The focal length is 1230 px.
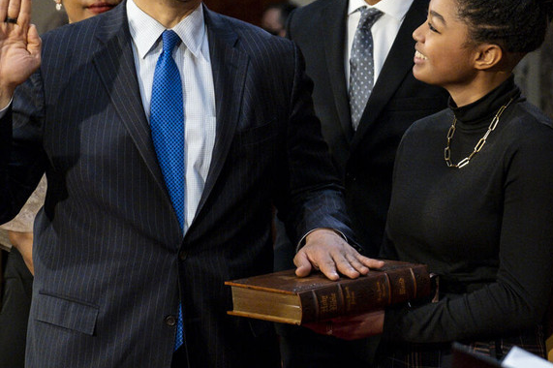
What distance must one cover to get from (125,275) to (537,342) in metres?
0.79

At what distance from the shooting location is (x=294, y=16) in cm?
321

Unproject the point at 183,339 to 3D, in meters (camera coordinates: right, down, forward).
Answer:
(-0.17, 0.28, 2.26)

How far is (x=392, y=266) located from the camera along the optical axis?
7.44ft

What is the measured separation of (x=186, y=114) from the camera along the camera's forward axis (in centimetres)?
233

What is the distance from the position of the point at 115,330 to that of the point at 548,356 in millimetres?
826

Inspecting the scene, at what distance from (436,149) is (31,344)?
861 millimetres

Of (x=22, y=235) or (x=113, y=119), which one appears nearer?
(x=113, y=119)

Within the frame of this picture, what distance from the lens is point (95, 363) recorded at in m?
2.23

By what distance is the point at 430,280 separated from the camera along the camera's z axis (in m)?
2.29

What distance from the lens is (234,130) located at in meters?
2.31

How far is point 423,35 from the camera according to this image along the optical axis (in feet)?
8.07

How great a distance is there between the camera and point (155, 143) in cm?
228

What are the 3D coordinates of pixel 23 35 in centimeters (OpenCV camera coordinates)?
(-44, -26, 217)

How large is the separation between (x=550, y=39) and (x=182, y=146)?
4819mm

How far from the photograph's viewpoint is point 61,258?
2.28m

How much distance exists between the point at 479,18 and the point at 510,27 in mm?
64

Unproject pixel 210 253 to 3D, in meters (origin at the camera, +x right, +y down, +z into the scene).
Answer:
(-0.12, 0.13, 2.28)

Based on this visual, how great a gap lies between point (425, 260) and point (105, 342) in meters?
0.64

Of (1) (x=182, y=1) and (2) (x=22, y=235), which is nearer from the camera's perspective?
(1) (x=182, y=1)

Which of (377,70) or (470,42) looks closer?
(470,42)
